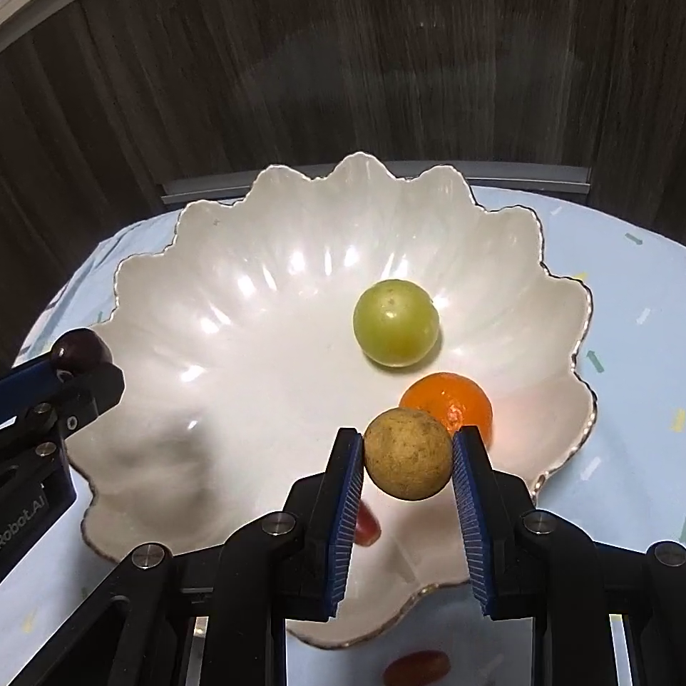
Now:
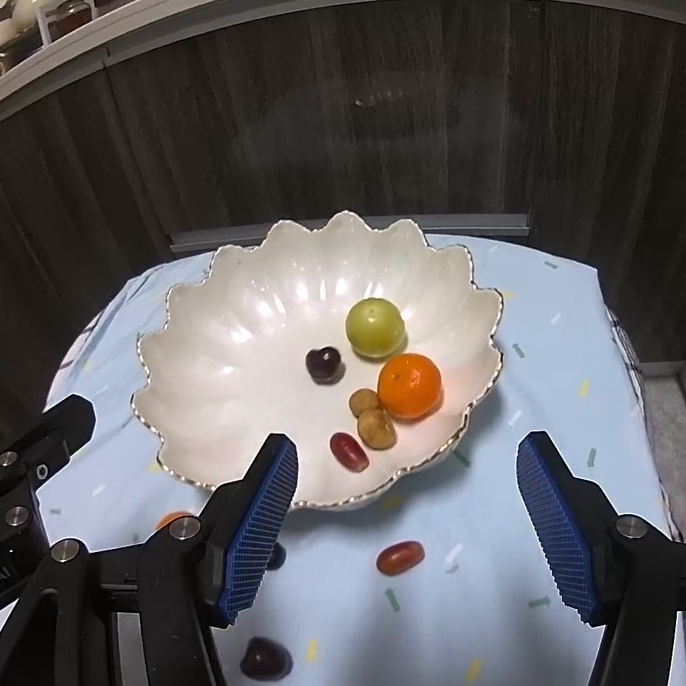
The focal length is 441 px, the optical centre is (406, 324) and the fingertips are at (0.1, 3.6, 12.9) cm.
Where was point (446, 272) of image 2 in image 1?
[501, 244]
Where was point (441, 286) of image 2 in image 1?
[492, 263]
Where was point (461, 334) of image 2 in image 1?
[521, 340]
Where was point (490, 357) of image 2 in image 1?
[573, 394]
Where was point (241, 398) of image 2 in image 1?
[213, 412]
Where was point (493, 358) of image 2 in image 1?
[578, 397]
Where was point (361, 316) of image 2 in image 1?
[376, 308]
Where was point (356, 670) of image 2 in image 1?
out of view
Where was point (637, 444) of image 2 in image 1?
out of view
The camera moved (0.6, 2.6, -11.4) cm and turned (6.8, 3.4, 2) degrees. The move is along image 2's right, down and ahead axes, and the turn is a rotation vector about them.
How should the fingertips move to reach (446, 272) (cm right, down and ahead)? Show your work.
Match in image 1: (501, 244)
Lens distortion: too large to triangulate
Estimated depth ~ 36.9 cm
Right of the camera ~ 3.4 cm
Down from the camera ~ -4.5 cm
Offset = (right, down, depth) - fingertips = (3.4, -4.5, 36.9) - (0.1, 3.6, 12.9) = (3.3, -8.1, 24.0) cm
Between the fingers? no
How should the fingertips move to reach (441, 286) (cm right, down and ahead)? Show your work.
Match in image 1: (492, 263)
Lens distortion: small
Without the rotation = (492, 263) rotated by (-6.8, -3.4, -2) degrees = (463, 314)
Parallax in y = 314 - 286 = 28 px
Pixels from centre = 314 - 324 = -10 px
Depth = (focal length * move down - pixels from centre * move ahead) / parallax = (441 * 2.6 - (-10) * (-11.4)) / 28 = (1146.6 - 114) / 28 = 1032.6 / 28 = 36.9 cm
Right of the camera = (x - centre x) * depth / focal length = (441 - 406) * 36.9 / 441 = 2.9 cm
Down from the camera = (y - centre y) * depth / focal length = (286 - 324) * 36.9 / 441 = -3.2 cm
Offset = (right, down, depth) - fingertips = (2.9, -3.2, 36.9) - (0.1, 3.6, 12.9) = (2.8, -6.8, 24.0) cm
Between the fingers? no
